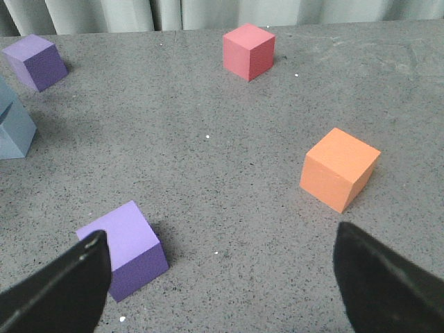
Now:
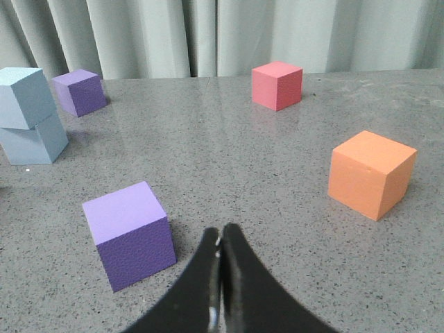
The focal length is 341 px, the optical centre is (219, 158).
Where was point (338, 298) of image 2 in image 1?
[308, 293]
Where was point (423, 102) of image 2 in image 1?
[389, 67]
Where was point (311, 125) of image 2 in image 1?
[283, 99]
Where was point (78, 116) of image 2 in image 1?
[39, 90]
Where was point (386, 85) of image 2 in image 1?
[356, 44]
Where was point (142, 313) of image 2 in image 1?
[145, 321]
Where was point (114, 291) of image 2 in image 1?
[117, 301]
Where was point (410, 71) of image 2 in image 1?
[379, 24]
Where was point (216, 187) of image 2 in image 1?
[197, 181]
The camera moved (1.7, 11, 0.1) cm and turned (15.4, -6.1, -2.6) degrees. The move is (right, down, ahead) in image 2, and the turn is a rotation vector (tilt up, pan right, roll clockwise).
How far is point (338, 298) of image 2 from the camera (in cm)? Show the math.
Match in image 1: (308, 293)
Lens distortion: small
With the camera's turn undone = (308, 293) rotated by (-15.4, 6.1, 2.6) degrees = (357, 429)
Parallax in y = 429 − 298 = 131 px
Pixels from centre = 429 − 158 = 271 px
Depth = (focal length × move down − pixels from centre × move ahead) ÷ parallax = (341 × 11 − 271 × 0.1) ÷ 131 = (3751 − 27.1) ÷ 131 = 3723.9 ÷ 131 = 28.4 cm
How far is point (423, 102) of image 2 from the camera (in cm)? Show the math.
Match in image 1: (389, 67)
Lens distortion: small
With the camera's turn undone = (389, 67) rotated by (-15.4, 6.1, 2.6) degrees = (433, 167)
Parallax in y = 167 − 102 = 65 px
Pixels from centre = 167 − 158 = 9 px
Depth = (focal length × move down − pixels from centre × move ahead) ÷ parallax = (341 × 11 − 9 × 0.1) ÷ 65 = (3751 − 0.9) ÷ 65 = 3750.1 ÷ 65 = 57.7 cm
